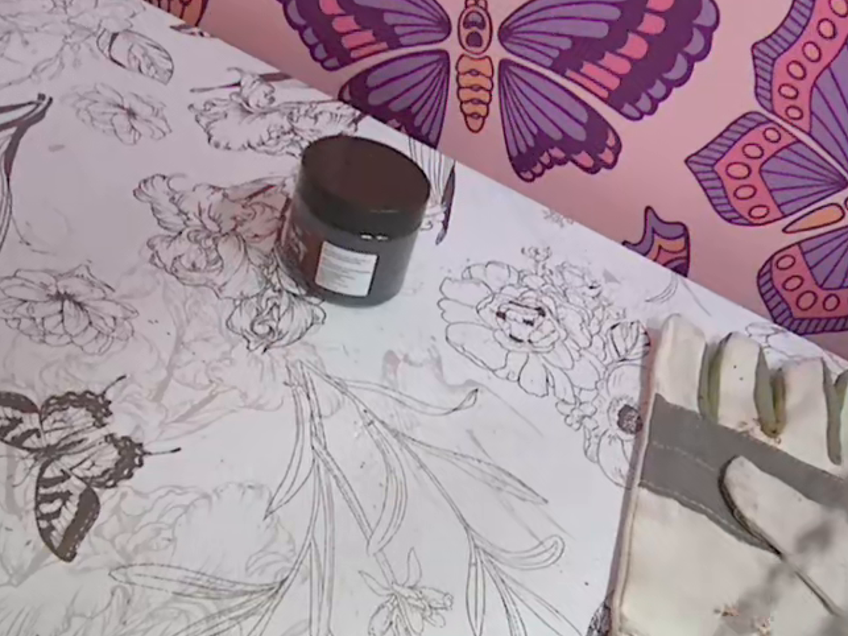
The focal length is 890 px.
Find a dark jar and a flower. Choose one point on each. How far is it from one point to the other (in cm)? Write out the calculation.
Dark jar: at (343, 244), depth ≈ 45.7 cm
Flower: at (62, 305), depth ≈ 41.7 cm
Difference in the image plane ≈ 12.9 cm
Depth difference = 45.7 - 41.7 = 4.0 cm
Distance = sqrt(difference in the image plane^2 + depth difference^2) = sqrt(12.9^2 + 4.0^2) = 13.5 cm
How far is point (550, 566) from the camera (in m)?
0.396
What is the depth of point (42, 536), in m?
0.330
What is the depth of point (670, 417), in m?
0.489
